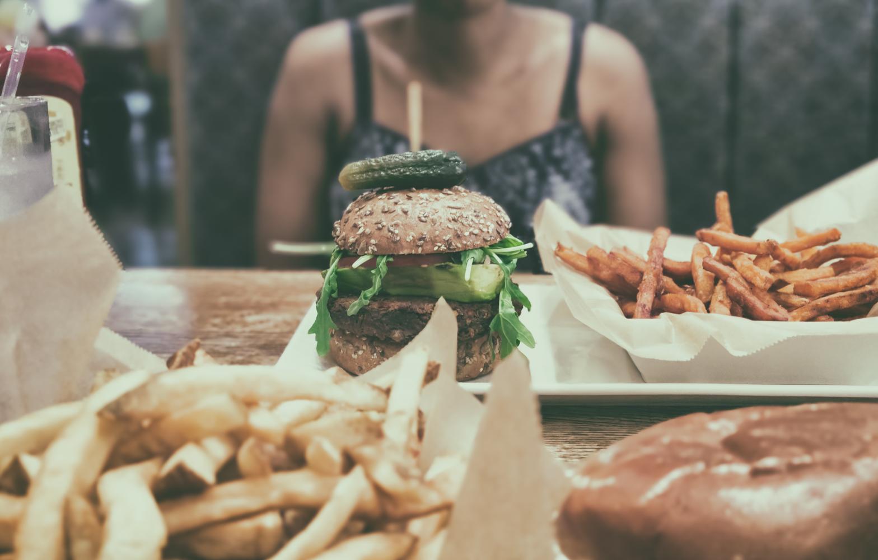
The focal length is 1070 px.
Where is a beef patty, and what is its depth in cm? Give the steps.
Position in the image: (408, 316)
Endpoints: (329, 312), (493, 318)
Span in pixels = √((493 − 329)² + (318 − 312)²) = 164 px
Real span ≈ 9.4 cm
Depth = focal length × real span ÷ span in pixels = 1070 × 9.4 ÷ 164 = 61.3 cm
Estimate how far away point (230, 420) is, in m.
0.390
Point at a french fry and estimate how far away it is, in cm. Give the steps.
Position in the image: (241, 389)
Endpoints: (101, 413), (383, 391)
Span in pixels = √((383 − 101)² + (413 − 391)²) = 283 px
Real span ≈ 10.8 cm
Depth = focal length × real span ÷ span in pixels = 1070 × 10.8 ÷ 283 = 40.8 cm
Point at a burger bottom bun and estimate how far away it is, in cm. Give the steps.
Position in the image: (380, 350)
Endpoints: (329, 350), (493, 357)
Span in pixels = √((493 − 329)² + (357 − 350)²) = 164 px
Real span ≈ 9.5 cm
Depth = focal length × real span ÷ span in pixels = 1070 × 9.5 ÷ 164 = 62.0 cm
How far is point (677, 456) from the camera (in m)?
0.417
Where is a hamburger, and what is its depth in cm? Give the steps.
Position in the image: (419, 266)
Endpoints: (401, 154), (457, 378)
Span in pixels = √((457 − 401)² + (378 − 154)²) = 231 px
Real span ≈ 13.5 cm
Depth = focal length × real span ÷ span in pixels = 1070 × 13.5 ÷ 231 = 62.5 cm
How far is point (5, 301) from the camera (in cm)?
46.3
